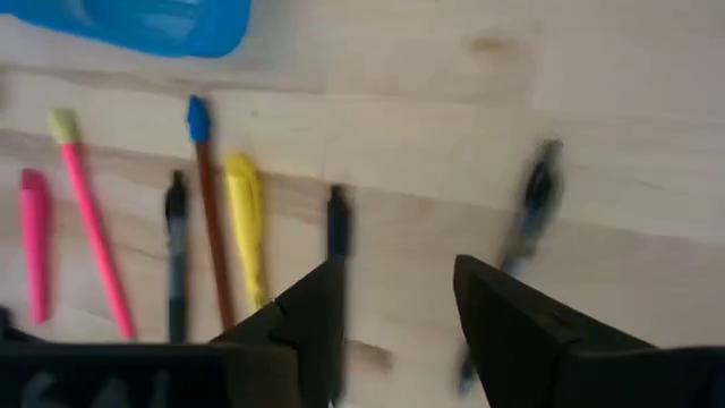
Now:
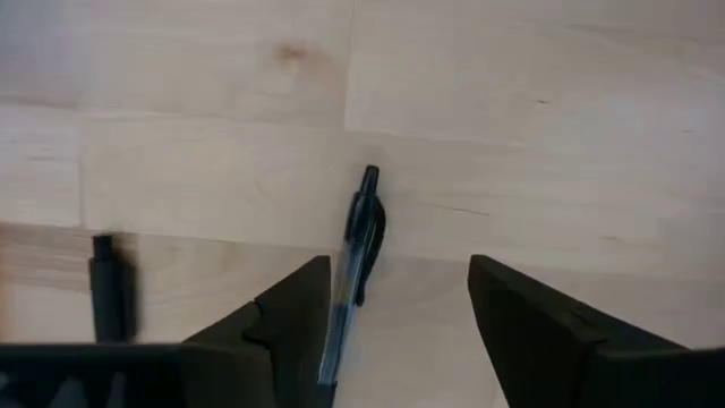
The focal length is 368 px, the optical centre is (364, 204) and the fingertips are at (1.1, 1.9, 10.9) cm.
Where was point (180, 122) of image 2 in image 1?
[395, 103]
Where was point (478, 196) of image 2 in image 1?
[652, 171]
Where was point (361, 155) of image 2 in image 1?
[543, 130]
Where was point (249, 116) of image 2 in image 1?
[448, 97]
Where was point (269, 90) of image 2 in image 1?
[465, 76]
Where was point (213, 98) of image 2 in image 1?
[421, 83]
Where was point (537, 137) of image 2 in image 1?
out of view
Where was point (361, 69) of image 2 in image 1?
[549, 54]
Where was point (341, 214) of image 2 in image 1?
[523, 180]
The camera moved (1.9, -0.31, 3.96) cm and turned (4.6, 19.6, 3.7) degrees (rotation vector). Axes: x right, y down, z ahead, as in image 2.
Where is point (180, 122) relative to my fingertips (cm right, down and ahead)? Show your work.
In image 1: (395, 103)
Lens distortion: small
Corrected for the turn = (395, 103) rotated by (-4.6, -19.6, -3.7) degrees = (262, 134)
Parallax in x = 262 - 180 = 82 px
Pixels from centre = 262 - 364 = -102 px
Depth = (focal length × move right - pixels from centre × move ahead) / parallax = (368 × 1.9 - (-102) × 3.96) / 82 = (699.2 - (-403.92)) / 82 = 1103.12 / 82 = 13.5 cm
Right of the camera = (x - centre x) × depth / focal length = (180 - 364) × 13.5 / 368 = -6.8 cm
Down from the camera = (y - centre y) × depth / focal length = (122 - 204) × 13.5 / 368 = -3.0 cm
From the fingertips = (right, down, depth) - fingertips = (-6.8, -3.0, 13.5) - (1.1, 1.9, 10.9) = (-7.9, -4.9, 2.6) cm
Is that point where the fingertips would close? no
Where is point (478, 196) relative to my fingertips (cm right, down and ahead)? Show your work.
In image 1: (652, 171)
Lens distortion: small, but the parallax is too slight for a reliable depth
Depth by eye ≈ 14.2 cm
Right of the camera = (x - centre x) × depth / focal length = (478 - 364) × 14.2 / 368 = 4.4 cm
Down from the camera = (y - centre y) × depth / focal length = (196 - 204) × 14.2 / 368 = -0.3 cm
From the fingertips = (right, down, depth) - fingertips = (4.4, -0.3, 14.2) - (1.1, 1.9, 10.9) = (3.3, -2.2, 3.3) cm
Is that point where the fingertips would close? no
